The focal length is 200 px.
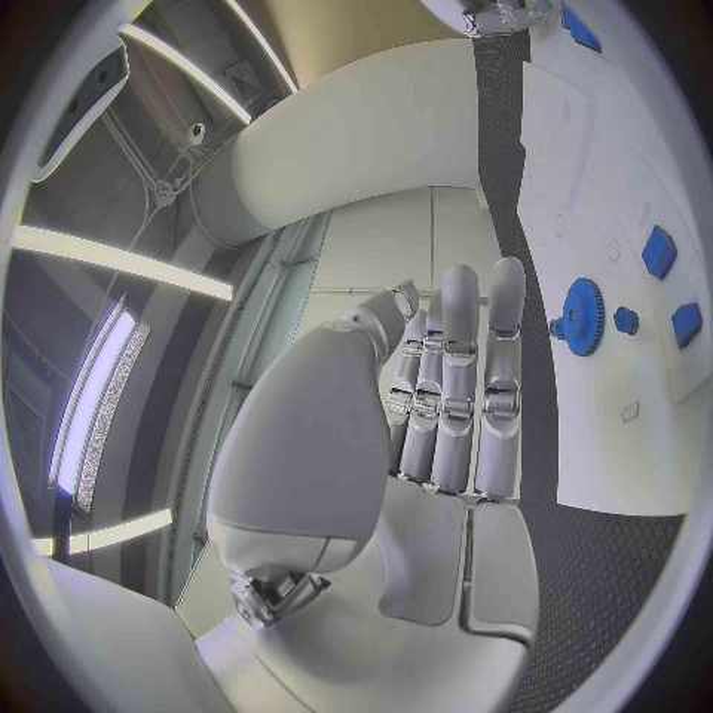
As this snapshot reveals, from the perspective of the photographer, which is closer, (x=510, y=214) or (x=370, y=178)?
(x=510, y=214)

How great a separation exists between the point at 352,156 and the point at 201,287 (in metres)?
1.254

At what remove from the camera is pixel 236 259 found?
77.66 inches

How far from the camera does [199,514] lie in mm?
1235

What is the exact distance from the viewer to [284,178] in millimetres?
1253

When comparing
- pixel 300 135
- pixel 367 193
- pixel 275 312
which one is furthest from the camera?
pixel 275 312

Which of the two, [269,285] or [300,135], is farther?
[269,285]

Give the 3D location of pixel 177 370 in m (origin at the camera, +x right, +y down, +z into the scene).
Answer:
(-1.654, 0.089, 1.389)

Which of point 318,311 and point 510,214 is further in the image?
point 318,311

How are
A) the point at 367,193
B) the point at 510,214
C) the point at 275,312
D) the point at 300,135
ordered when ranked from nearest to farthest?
the point at 510,214
the point at 300,135
the point at 367,193
the point at 275,312

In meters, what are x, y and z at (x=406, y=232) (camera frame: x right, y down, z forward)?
(0.327, -0.713, 1.301)

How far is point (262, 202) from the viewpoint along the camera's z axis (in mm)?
1419

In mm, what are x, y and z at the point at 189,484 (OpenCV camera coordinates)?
(-1457, 867, 1228)

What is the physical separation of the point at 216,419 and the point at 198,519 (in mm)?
771

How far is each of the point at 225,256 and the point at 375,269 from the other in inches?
69.03

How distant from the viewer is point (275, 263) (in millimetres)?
2071

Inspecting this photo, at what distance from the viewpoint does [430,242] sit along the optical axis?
121.3cm

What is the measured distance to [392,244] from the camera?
1305 mm

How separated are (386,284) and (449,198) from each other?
0.824 meters

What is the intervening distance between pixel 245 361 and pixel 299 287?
79.1cm

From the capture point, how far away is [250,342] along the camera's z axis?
1849mm

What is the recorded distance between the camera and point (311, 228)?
2.210 m

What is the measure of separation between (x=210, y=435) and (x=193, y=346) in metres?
0.692
